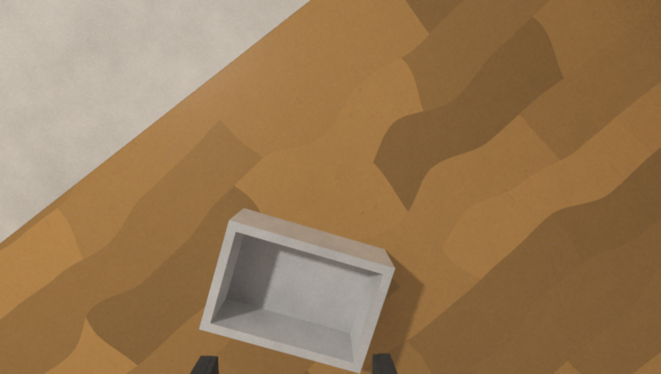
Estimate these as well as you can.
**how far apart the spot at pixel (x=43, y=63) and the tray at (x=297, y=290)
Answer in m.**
around 0.205 metres

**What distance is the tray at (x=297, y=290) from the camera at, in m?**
around 0.237 metres

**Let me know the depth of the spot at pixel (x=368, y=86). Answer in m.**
around 0.225 metres

